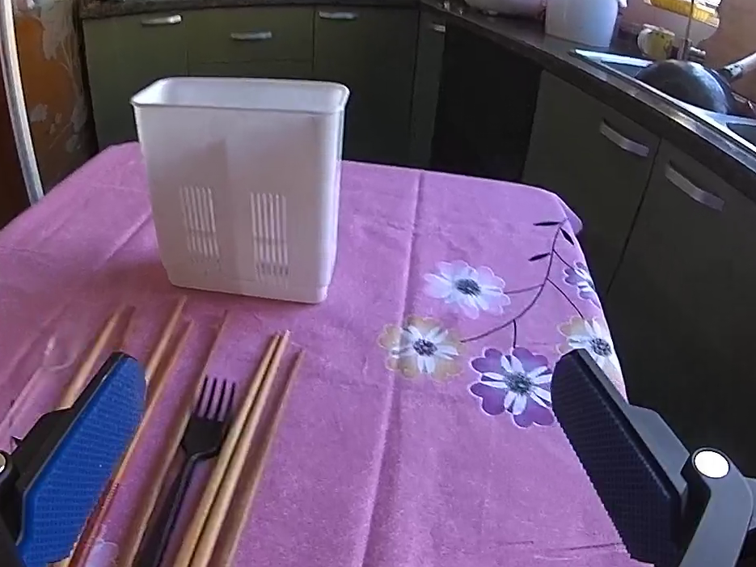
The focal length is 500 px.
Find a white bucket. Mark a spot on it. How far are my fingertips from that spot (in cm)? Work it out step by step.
Where the fingertips would meet: at (345, 359), depth ≈ 12.9 cm
White bucket: at (244, 158), depth ≈ 31.6 cm
Forward = object depth - fingertip depth = 31.6 - 12.9 = 18.7 cm
Right of the fingertips ≈ -6.3 cm
Down from the fingertips ≈ -7.8 cm
Distance = √(forward² + right² + down²) = √(18.7² + (-6.3)² + (-7.8)²) = 21.2 cm
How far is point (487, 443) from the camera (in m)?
0.273
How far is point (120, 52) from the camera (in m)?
1.635
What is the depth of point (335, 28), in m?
1.736
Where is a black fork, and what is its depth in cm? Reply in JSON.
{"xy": [204, 435], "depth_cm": 26.9}
